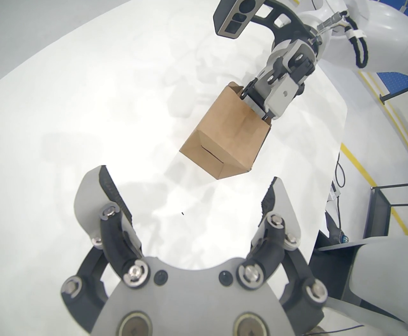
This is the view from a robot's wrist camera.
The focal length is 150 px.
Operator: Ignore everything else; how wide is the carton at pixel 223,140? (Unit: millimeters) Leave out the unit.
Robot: 80
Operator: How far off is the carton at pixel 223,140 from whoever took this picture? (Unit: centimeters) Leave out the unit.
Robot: 17.7
